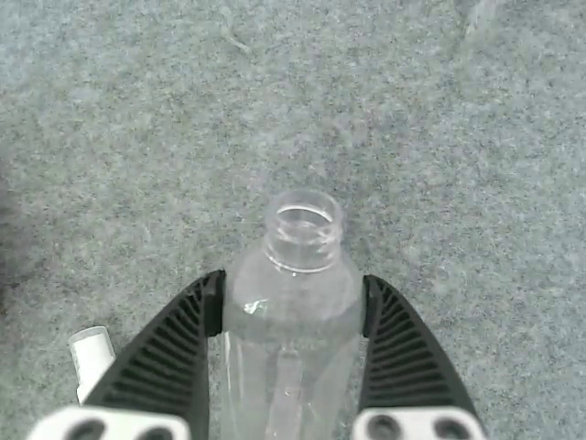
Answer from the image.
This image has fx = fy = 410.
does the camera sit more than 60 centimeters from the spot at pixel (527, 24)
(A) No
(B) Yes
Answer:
(A)
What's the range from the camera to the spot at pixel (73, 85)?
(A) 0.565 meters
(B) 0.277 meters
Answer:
(B)
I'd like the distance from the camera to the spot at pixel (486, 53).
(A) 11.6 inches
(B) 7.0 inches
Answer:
(A)
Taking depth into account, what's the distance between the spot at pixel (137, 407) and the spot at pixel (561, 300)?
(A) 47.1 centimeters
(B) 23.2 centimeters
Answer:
(B)
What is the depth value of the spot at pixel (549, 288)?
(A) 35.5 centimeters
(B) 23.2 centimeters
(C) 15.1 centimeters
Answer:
(B)
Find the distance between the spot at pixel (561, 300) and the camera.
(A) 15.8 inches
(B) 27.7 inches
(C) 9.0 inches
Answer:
(C)
